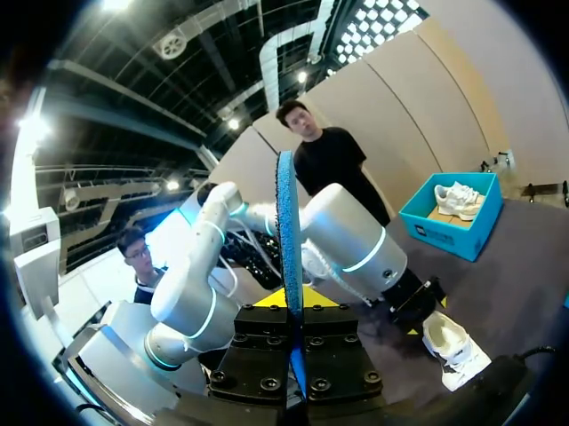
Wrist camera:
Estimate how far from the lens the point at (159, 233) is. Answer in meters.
1.50 m

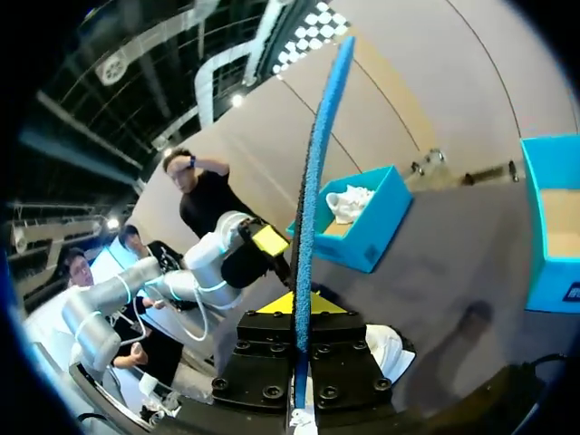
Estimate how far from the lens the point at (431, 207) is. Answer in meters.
0.47 m

